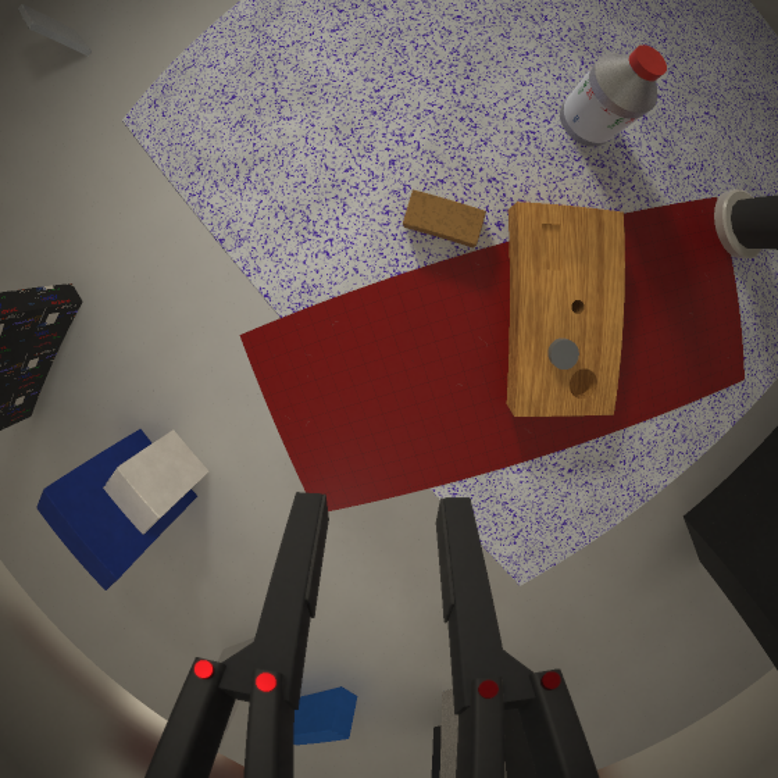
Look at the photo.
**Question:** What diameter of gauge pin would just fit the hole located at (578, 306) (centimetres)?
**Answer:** 1.4 cm.

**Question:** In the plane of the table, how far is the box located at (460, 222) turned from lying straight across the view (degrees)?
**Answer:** 16 degrees.

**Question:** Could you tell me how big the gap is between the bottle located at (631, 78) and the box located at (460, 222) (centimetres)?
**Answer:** 14.6 cm.

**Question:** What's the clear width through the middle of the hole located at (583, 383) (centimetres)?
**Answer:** 3.2 cm.

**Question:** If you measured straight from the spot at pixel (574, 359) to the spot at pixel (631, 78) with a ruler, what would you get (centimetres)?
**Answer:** 26.8 cm.

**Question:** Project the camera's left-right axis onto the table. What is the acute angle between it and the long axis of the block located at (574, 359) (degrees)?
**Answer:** 88 degrees.

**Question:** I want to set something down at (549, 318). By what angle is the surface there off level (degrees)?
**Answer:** 0 degrees.

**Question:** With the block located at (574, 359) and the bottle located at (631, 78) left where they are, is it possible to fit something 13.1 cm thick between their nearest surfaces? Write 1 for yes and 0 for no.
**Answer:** 0

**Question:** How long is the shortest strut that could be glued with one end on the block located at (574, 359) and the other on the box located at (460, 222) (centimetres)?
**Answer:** 2.7 cm.

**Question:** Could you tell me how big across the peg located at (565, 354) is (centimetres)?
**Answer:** 3.0 cm.

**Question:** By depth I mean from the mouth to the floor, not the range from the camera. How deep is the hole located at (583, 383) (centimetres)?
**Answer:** 1.5 cm.

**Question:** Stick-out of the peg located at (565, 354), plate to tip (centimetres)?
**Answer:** 1.0 cm.

